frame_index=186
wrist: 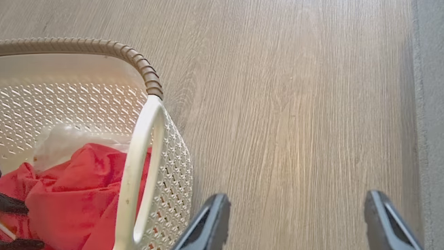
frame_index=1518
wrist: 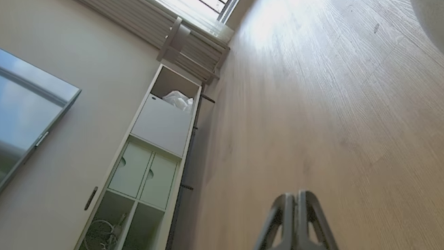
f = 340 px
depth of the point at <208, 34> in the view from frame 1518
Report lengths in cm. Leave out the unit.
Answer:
338.1
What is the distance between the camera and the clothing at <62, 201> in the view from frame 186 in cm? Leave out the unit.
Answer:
36.2
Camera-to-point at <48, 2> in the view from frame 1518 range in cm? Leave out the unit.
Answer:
333.3
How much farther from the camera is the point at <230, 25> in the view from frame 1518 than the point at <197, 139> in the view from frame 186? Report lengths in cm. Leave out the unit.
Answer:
328.3
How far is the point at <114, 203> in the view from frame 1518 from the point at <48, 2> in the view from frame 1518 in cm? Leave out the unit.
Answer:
239.1
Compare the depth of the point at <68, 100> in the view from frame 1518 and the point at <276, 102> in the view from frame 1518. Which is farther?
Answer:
point at <68, 100> in the view from frame 1518
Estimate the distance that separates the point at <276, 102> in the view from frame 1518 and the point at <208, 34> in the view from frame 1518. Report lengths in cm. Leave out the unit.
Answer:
199.4
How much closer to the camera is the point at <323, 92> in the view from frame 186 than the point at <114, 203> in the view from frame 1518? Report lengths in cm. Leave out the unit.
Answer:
127.0
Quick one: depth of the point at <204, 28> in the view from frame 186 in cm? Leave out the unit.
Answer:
51.7
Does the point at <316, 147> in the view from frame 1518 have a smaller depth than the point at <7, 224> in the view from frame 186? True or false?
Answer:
False
